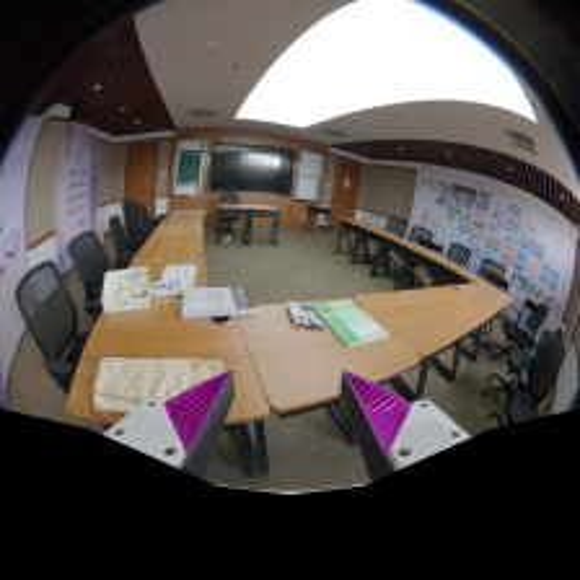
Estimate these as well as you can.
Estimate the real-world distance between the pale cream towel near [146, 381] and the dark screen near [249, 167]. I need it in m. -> 5.94 meters.
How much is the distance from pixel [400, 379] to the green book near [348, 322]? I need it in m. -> 1.14 meters.
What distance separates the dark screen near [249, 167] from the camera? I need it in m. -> 5.25 meters.
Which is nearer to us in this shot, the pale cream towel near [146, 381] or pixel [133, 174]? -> The pale cream towel near [146, 381].
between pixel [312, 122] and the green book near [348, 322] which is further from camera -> Pixel [312, 122].
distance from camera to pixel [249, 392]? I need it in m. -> 0.53 meters.
